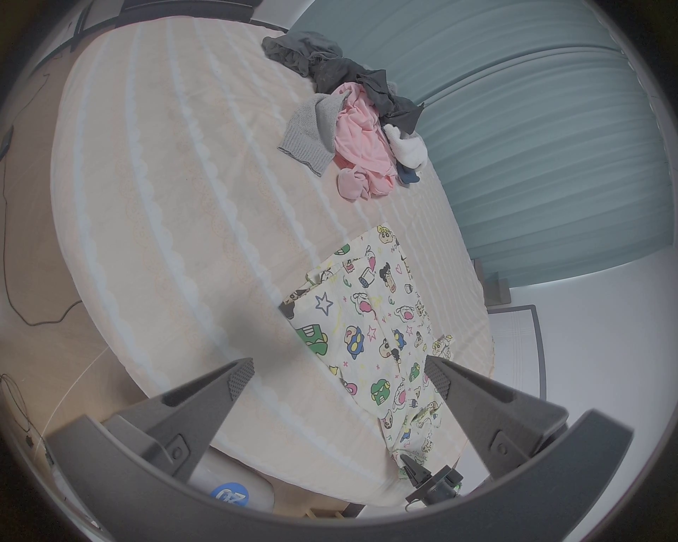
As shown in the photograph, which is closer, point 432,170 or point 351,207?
point 351,207

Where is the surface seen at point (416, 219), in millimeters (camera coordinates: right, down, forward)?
(253, -168, 555)

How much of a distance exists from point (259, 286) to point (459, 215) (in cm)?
163.2

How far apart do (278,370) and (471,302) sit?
41.33 inches

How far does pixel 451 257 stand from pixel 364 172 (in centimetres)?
68.7

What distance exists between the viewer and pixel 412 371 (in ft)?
1.200

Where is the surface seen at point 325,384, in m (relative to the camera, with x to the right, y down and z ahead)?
(-0.018, 0.154, 0.224)

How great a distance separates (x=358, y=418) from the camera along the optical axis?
0.816 ft

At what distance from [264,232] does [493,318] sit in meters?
1.710

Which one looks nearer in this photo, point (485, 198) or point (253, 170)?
point (253, 170)

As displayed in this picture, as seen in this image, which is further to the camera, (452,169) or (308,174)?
(452,169)

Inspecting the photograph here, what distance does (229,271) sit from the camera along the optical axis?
17.7 cm

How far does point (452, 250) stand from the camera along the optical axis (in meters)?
0.841

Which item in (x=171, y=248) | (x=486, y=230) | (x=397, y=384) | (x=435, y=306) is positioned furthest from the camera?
(x=486, y=230)

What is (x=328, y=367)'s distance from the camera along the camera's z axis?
8.88 inches

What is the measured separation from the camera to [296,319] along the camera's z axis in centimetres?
20.4

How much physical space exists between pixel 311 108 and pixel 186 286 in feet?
1.118

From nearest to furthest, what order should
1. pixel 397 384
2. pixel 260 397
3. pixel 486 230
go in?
1. pixel 260 397
2. pixel 397 384
3. pixel 486 230

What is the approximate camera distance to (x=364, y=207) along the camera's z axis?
36.3cm

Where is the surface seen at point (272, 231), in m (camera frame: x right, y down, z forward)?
(-0.083, -0.050, 0.221)

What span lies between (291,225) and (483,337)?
105.9 cm

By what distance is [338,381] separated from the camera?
9.42 inches

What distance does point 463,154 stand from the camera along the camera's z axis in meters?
1.033
